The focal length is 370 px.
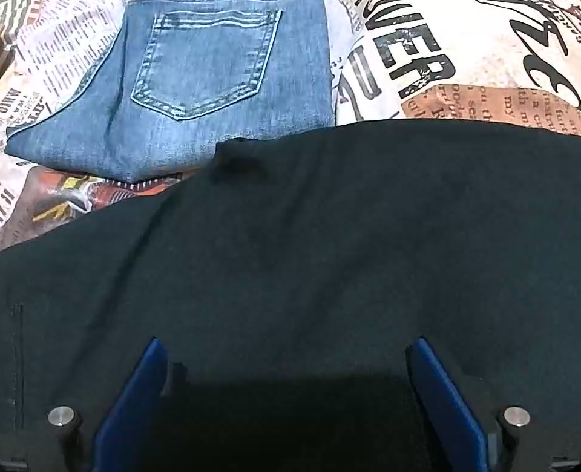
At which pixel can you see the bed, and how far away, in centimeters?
(498, 51), 21.1 centimeters

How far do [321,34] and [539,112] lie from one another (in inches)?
6.79

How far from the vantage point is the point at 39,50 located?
280 millimetres

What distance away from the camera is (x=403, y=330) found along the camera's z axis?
0.128m

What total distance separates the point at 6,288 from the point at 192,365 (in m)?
0.113

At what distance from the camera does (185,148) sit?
0.750 ft

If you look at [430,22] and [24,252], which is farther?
[430,22]

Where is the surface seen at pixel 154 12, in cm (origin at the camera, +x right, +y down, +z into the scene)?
(-12.9, -21.3, 29.1)

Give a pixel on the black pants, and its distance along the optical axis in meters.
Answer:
(377,264), 0.141 meters

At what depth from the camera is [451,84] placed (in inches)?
7.74

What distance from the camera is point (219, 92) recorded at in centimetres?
25.2

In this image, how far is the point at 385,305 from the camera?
0.438 feet

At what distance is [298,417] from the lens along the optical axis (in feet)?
0.401

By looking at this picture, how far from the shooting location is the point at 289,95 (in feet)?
0.761

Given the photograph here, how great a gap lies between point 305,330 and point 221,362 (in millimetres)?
36

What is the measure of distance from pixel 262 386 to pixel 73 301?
101mm

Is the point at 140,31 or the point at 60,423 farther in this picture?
the point at 140,31

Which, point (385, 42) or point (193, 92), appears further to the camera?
point (193, 92)

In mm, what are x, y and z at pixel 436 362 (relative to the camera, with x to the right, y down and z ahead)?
(40, 34, 93)
